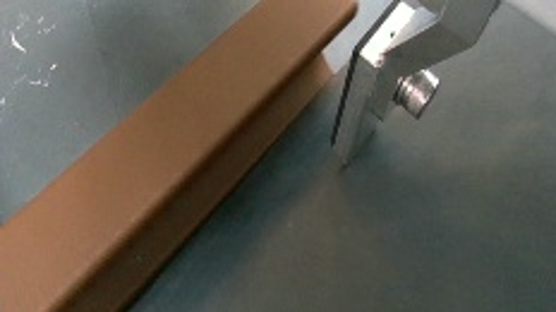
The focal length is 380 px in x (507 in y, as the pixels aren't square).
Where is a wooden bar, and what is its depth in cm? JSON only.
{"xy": [80, 253], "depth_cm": 11.8}
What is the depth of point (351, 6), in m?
0.15
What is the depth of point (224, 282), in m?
0.12
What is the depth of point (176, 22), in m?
0.21
